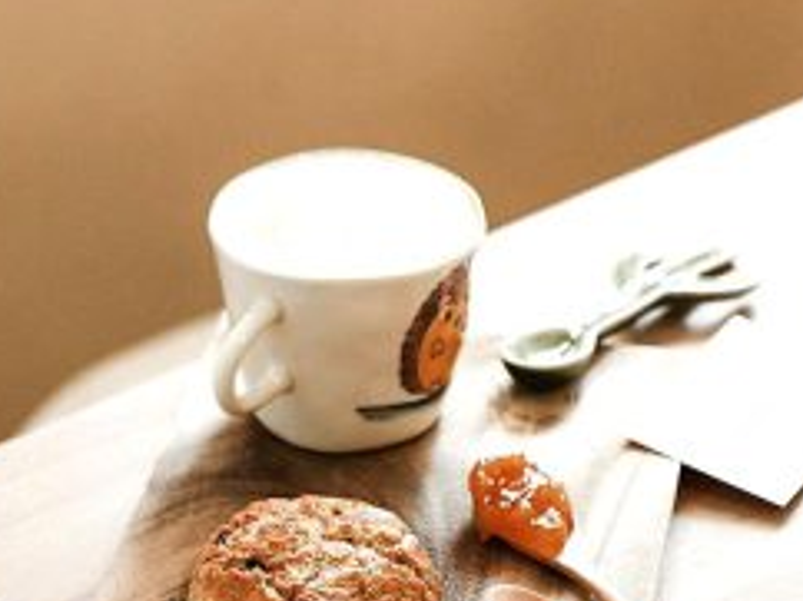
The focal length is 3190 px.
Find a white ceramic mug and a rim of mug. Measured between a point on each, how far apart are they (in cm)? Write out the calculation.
White ceramic mug: pixel (343, 293), depth ≈ 98.5 cm
Rim of mug: pixel (350, 277), depth ≈ 98.5 cm
Gap in the image plane ≈ 0.6 cm
Depth gap = 98.5 − 98.5 = 0.0 cm
Distance = √(gap in the image plane² + depth gap²) = √(0.6² + 0.0²) = 0.6 cm
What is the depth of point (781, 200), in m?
1.19
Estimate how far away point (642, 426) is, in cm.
103.8
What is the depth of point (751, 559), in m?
0.98
